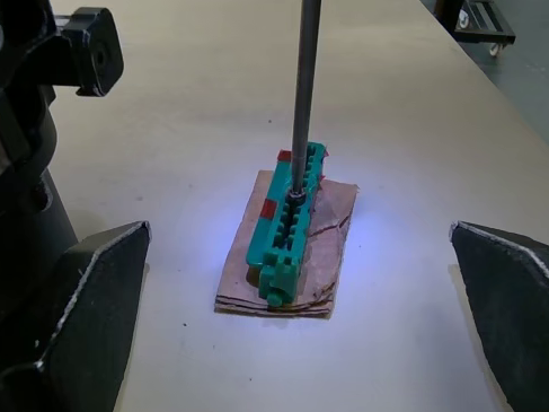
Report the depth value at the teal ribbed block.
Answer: 10.3 cm
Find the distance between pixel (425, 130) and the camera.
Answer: 15.3 cm
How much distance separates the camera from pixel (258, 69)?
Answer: 18.7 cm
